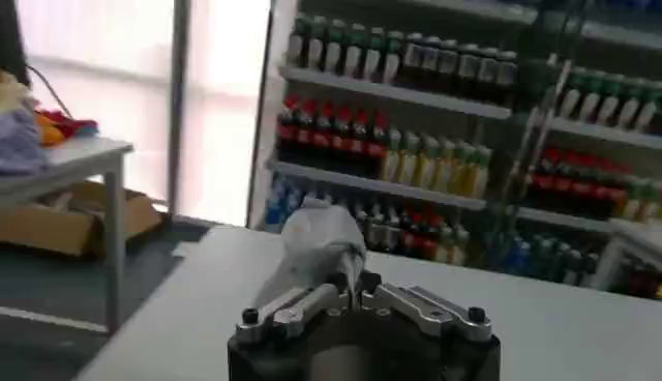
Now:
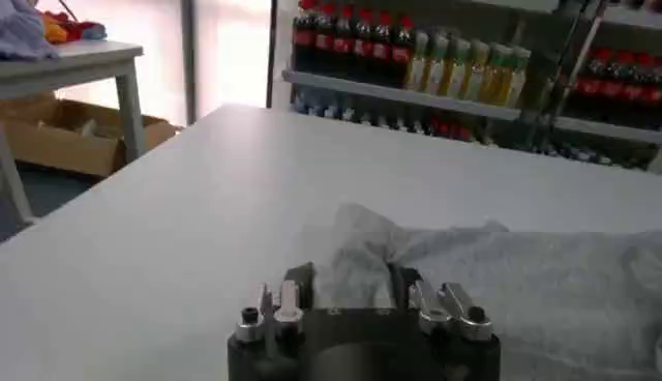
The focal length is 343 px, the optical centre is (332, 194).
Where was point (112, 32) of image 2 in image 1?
[100, 111]
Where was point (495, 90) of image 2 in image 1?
[463, 183]
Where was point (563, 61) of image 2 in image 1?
[519, 161]
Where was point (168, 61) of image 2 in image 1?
[153, 138]
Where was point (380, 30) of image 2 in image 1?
[357, 128]
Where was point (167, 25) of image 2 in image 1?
[155, 106]
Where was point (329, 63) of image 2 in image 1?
[310, 155]
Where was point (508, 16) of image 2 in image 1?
[467, 117]
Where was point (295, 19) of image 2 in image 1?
[279, 114]
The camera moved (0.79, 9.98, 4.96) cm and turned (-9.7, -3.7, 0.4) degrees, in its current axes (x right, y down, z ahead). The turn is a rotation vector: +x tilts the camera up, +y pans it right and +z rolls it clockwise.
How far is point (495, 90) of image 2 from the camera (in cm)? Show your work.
In image 1: (463, 183)
Lens distortion: small
Without the rotation = (463, 183) rotated by (9.7, 3.7, -0.4) degrees = (492, 122)
Parallax in y = 122 - 90 = 32 px
Pixels from centre = 122 - 194 = -72 px
Depth = (focal length × move down - pixels from centre × move ahead) / parallax = (343 × 9.98 - (-72) × 4.96) / 32 = (3423.14 - (-357.12)) / 32 = 3780.26 / 32 = 118.1 cm
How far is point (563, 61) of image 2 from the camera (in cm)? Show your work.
In image 1: (519, 161)
Lens distortion: small
Without the rotation = (519, 161) rotated by (9.7, 3.7, -0.4) degrees = (555, 97)
Parallax in y = 97 - 61 = 36 px
Pixels from centre = 97 - 194 = -97 px
Depth = (focal length × move down - pixels from centre × move ahead) / parallax = (343 × 9.98 - (-97) × 4.96) / 36 = (3423.14 - (-481.12)) / 36 = 3904.26 / 36 = 108.5 cm
